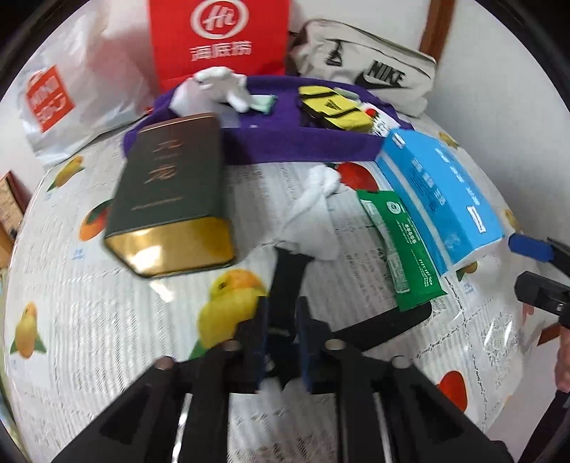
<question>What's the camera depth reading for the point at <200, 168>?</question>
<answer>roughly 0.119 m</answer>
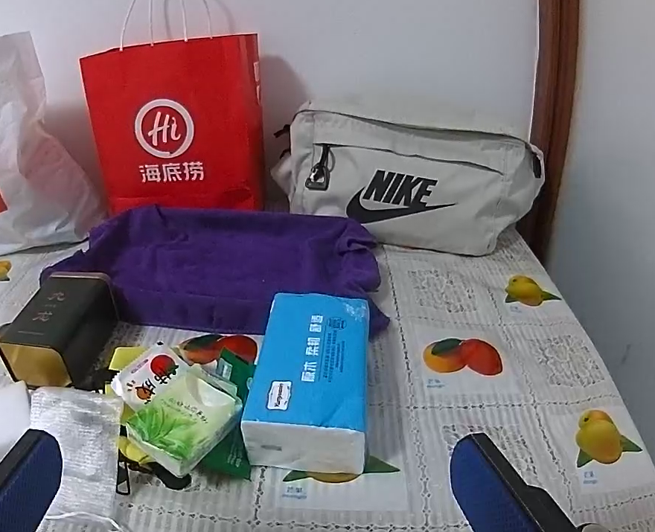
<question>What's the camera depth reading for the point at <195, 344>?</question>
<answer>roughly 0.444 m</answer>
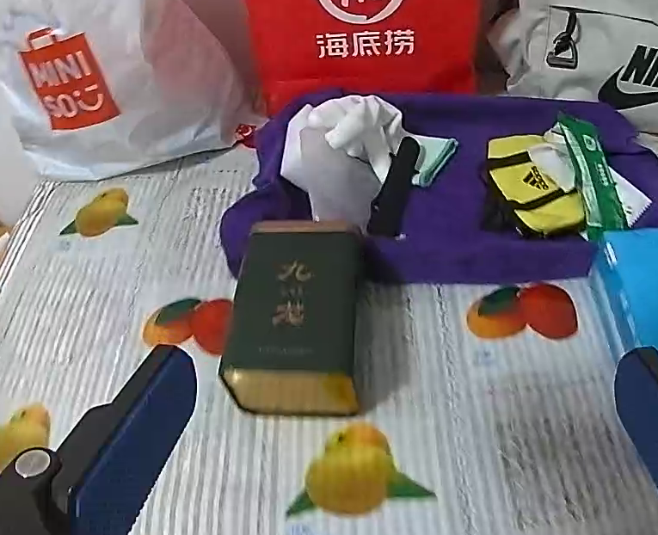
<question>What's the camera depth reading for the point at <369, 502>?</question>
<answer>roughly 0.296 m</answer>
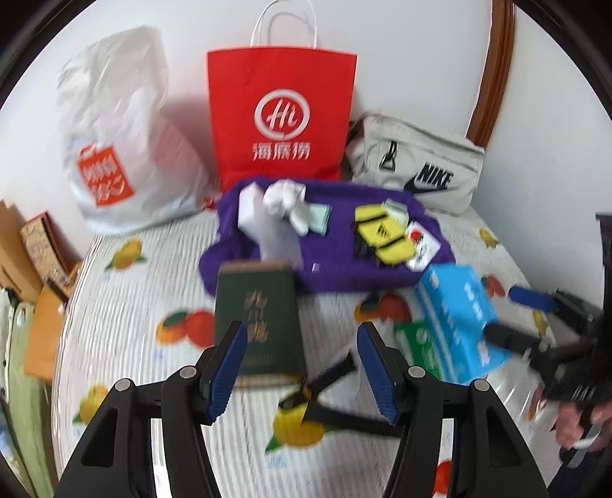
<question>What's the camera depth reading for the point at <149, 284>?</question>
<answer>roughly 0.279 m</answer>
